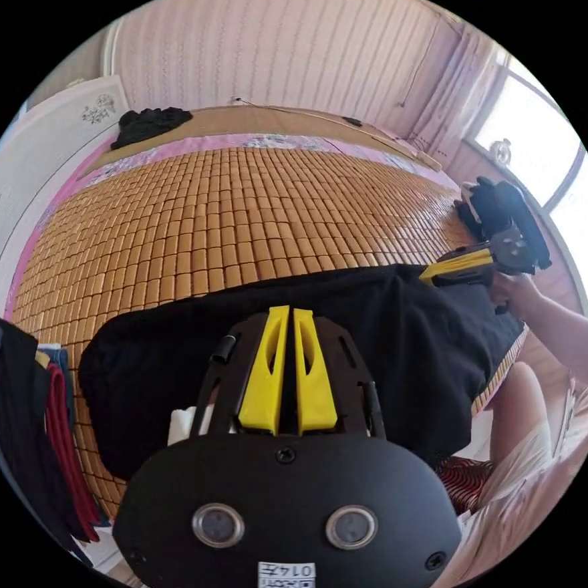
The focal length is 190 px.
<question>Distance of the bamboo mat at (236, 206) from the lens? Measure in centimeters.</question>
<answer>around 39.8 centimeters</answer>
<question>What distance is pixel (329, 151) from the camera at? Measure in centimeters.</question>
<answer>around 70.0 centimeters</answer>
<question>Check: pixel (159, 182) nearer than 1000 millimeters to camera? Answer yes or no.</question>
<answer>yes</answer>
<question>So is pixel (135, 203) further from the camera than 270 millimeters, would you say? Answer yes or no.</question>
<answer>yes</answer>
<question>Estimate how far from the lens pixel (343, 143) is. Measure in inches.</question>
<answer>around 32.1 inches</answer>
